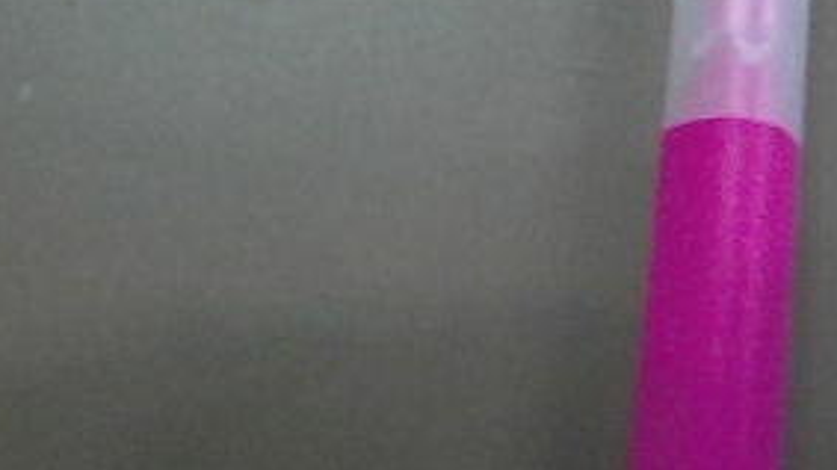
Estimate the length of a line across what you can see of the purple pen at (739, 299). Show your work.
Physical size ≈ 1.5 cm
Endpoints: (650, 292), (788, 304)
Apparent size = √((788 - 650)² + (304 - 292)²) = 139 px
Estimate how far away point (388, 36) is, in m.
0.17
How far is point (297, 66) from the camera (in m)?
0.17
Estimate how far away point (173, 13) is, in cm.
16.7
